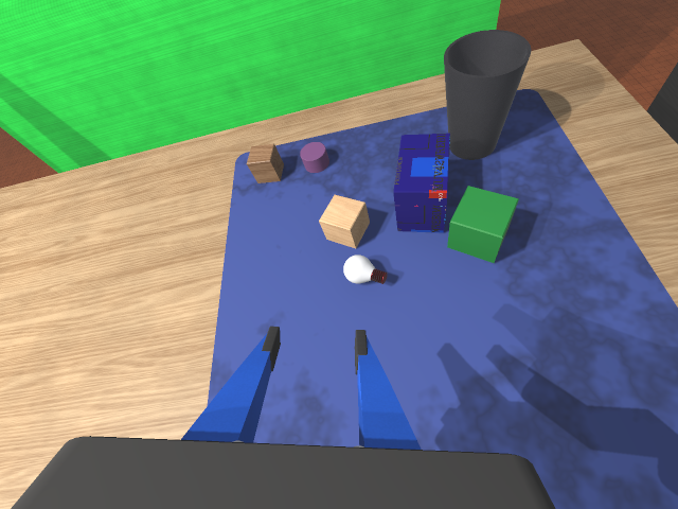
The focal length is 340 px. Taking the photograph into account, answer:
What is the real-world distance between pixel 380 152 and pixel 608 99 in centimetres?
26.0

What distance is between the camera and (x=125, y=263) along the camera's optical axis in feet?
1.35

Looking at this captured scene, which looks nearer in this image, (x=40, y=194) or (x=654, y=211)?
(x=654, y=211)

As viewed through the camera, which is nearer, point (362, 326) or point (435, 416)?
point (435, 416)

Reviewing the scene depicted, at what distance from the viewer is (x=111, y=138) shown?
820 mm

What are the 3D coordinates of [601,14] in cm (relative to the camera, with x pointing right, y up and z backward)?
(131.8, 120.6, -172.7)

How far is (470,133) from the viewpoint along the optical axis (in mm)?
349

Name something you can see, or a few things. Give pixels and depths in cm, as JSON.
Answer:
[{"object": "block", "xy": [265, 163], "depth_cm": 40.4}, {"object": "bulb", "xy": [362, 270], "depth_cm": 31.4}, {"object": "box", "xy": [422, 182], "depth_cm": 30.1}, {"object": "cube", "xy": [344, 221], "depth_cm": 33.2}, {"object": "cylinder", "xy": [315, 157], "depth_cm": 40.7}, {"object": "cup", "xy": [482, 94], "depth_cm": 30.6}]

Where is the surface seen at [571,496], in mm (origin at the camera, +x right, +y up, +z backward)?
(151, -158, -224)

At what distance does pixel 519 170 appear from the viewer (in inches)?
14.29

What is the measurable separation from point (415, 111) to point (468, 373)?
326mm

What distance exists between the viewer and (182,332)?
348 millimetres

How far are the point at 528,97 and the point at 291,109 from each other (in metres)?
0.54

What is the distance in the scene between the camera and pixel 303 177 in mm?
424

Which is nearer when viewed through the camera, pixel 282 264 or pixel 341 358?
pixel 341 358

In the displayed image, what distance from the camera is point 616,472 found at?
225mm

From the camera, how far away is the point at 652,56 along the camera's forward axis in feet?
4.95

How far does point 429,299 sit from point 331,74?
0.62m
